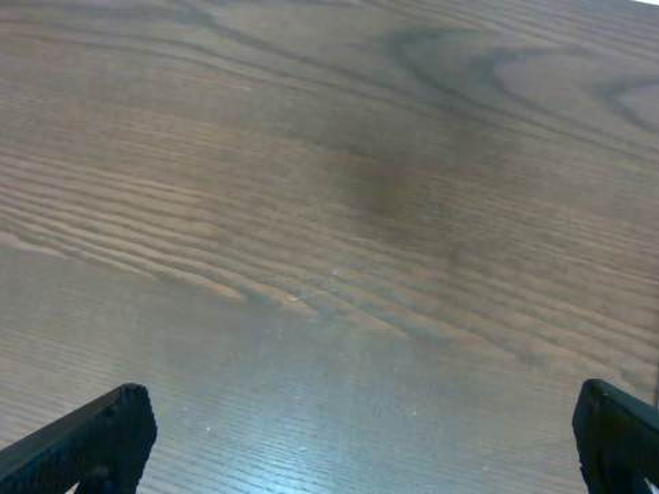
What's the distance to the surface at (218, 210) from the camera position, in cm? 38.1 centimetres
How far away does the surface at (634, 320) sit from the point where this was shot, in cm? 34.1 centimetres
distance camera the surface at (503, 69)
Use cm. 39.3 centimetres
Distance between the surface at (512, 330) and the surface at (634, 320) please
Use cm. 9.9 centimetres
What depth would a depth sensor at the camera report for the surface at (78, 246), in cm? 38.2 centimetres
Estimate depth: the surface at (512, 330). Use cm. 34.5 centimetres
Estimate the true distance between the surface at (78, 246) and the surface at (36, 272). Use cm. 4.0 centimetres
